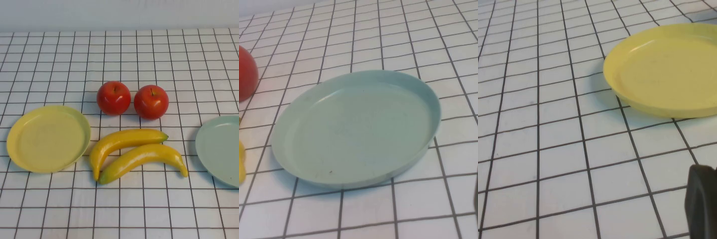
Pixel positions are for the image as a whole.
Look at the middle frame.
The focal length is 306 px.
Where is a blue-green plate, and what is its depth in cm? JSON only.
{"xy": [357, 126], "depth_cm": 37.6}
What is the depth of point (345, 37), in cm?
58.0
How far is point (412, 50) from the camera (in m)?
0.504
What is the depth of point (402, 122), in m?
0.368
